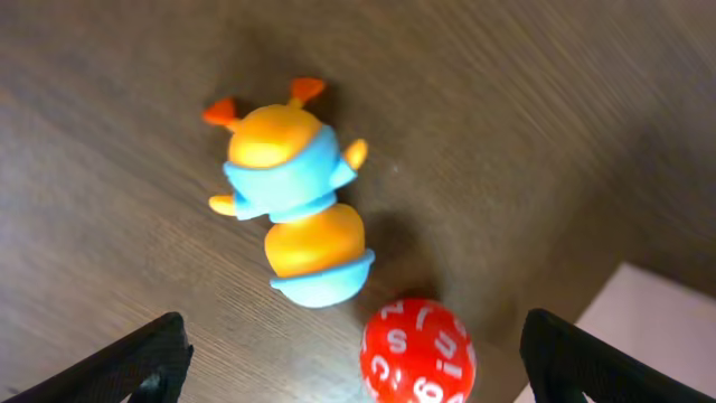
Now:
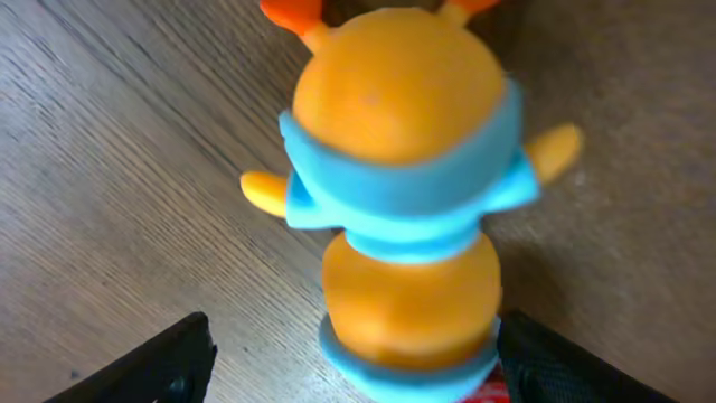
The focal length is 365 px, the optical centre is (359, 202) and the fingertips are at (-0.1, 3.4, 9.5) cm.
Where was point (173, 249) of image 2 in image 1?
[172, 268]
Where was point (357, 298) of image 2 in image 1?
[285, 247]
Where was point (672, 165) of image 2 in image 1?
[439, 150]
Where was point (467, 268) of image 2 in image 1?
[334, 212]
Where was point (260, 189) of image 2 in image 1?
[219, 202]
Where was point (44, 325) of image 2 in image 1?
[82, 349]
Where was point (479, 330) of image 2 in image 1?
[353, 245]
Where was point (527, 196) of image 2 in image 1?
[350, 175]
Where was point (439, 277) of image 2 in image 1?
[320, 219]
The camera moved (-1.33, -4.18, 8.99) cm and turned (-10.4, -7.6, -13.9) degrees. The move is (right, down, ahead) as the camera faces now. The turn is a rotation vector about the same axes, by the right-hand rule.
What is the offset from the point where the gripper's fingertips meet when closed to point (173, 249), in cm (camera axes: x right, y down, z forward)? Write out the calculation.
Match in image 1: (172, 268)
Lens distortion: small
Without the rotation = (172, 268) rotated by (10.4, 7.6, 13.9) degrees = (228, 162)
Shift in y = 162 − 249 = -87 px
Pixels from centre = 162 − 202 = -40 px
Depth = (focal length × move down − pixels from centre × move ahead) ÷ shift = (365 × (-4.18) − (-40) × 8.99) ÷ (-87) = (-1525.7 − (-359.6)) ÷ (-87) = -1166.1 ÷ (-87) = 13.4 cm
Right of the camera = (x − centre x) × depth ÷ focal length = (173 − 359) × 13.4 ÷ 365 = -6.8 cm
Down from the camera = (y − centre y) × depth ÷ focal length = (249 − 202) × 13.4 ÷ 365 = 1.7 cm
Offset = (right, down, depth) − fingertips = (-6.8, 1.7, 13.4) − (-0.1, 3.4, 9.5) = (-6.7, -1.7, 3.9) cm
Would closing now pinch that exact spot? no
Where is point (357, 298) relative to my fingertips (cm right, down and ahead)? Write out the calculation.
Match in image 1: (285, 247)
Lens distortion: small
Without the rotation = (285, 247) rotated by (10.4, 7.6, 13.9) degrees = (334, 168)
Shift in y = 168 − 298 = -130 px
Pixels from centre = 168 − 202 = -34 px
Depth = (focal length × move down − pixels from centre × move ahead) ÷ shift = (365 × (-4.18) − (-34) × 8.99) ÷ (-130) = (-1525.7 − (-305.66)) ÷ (-130) = -1220.04 ÷ (-130) = 9.4 cm
Right of the camera = (x − centre x) × depth ÷ focal length = (357 − 359) × 9.4 ÷ 365 = -0.1 cm
Down from the camera = (y − centre y) × depth ÷ focal length = (298 − 202) × 9.4 ÷ 365 = 2.5 cm
Offset = (right, down, depth) − fingertips = (-0.1, 2.5, 9.4) − (-0.1, 3.4, 9.5) = (0.0, -0.9, -0.1) cm
Would closing now pinch that exact spot? yes
